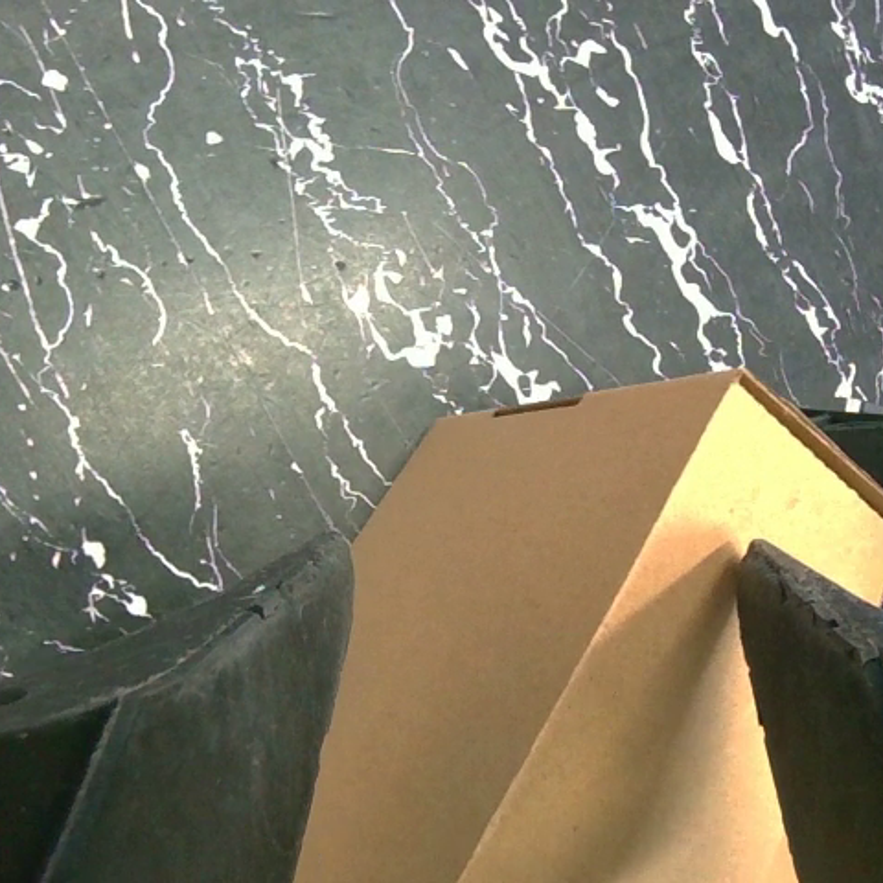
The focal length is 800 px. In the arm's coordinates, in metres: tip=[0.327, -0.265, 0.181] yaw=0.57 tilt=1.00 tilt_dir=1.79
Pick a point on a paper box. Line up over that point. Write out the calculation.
Paper box: at (543, 755)
Going straight down, the gripper lands at: (339, 508)
Offset right in the picture: about -0.007 m, ignoring height (the point only appears right of the landing spot because of the viewpoint)
Offset up in the picture: about -0.033 m
Picture right, in the arm's axes = (cos(yaw), sin(yaw)) = (cos(0.57), sin(0.57)) = (0.842, 0.540)
Picture up, in the arm's axes = (-sin(yaw), cos(yaw)) = (-0.540, 0.842)
Move = offset right * picture right + offset up * picture up = -0.007 * (0.842, 0.540) + (-0.033) * (-0.540, 0.842) = (0.012, -0.032) m
New position = tip + move = (0.327, -0.265) + (0.012, -0.032) = (0.339, -0.297) m
Distance to move = sqrt(0.012^2 + (-0.032)^2) = 0.034 m
Lined up before the move (within 0.02 m)? 0.034 >= 0.02, so no
